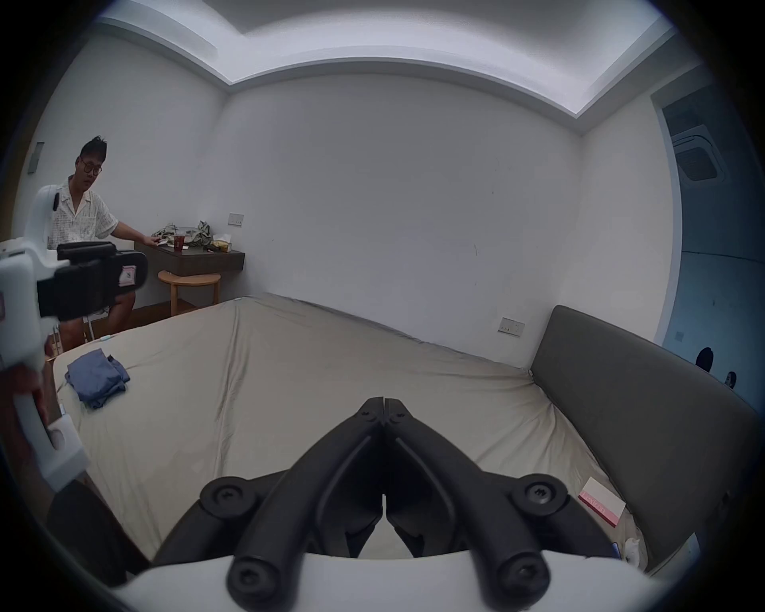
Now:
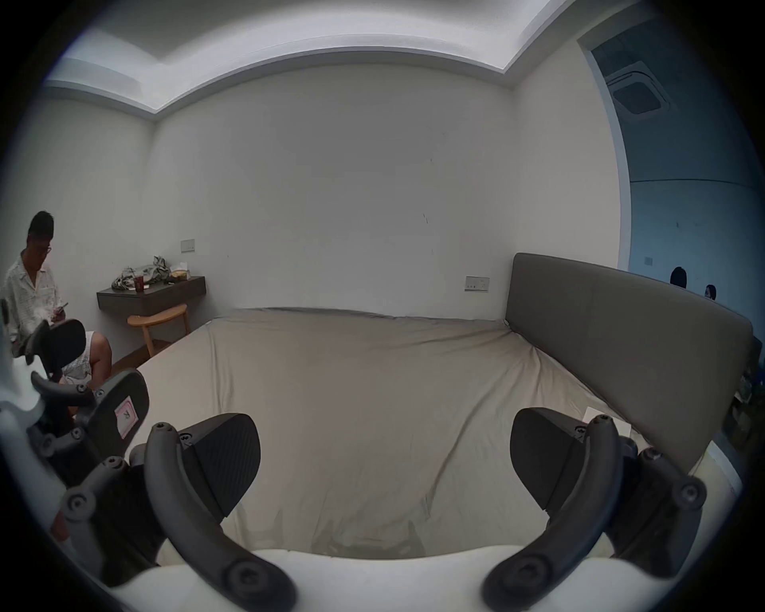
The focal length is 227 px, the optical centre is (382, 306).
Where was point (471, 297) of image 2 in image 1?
[502, 339]
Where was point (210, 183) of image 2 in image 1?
[271, 165]
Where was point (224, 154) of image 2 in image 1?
[291, 141]
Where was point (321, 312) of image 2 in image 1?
[351, 318]
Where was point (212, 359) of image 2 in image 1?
[232, 336]
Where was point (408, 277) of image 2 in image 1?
[446, 305]
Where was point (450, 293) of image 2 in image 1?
[483, 330]
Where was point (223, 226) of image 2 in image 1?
[275, 210]
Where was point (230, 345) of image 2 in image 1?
[253, 326]
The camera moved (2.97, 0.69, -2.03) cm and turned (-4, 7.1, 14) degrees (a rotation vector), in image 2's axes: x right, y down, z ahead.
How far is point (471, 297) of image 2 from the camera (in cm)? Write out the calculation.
In image 1: (502, 339)
Lens distortion: too large to triangulate
Depth by eye ≈ 148.6 cm
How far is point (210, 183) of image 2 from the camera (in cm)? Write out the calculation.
In image 1: (271, 165)
Lens distortion: too large to triangulate
Depth by eye ≈ 119.6 cm
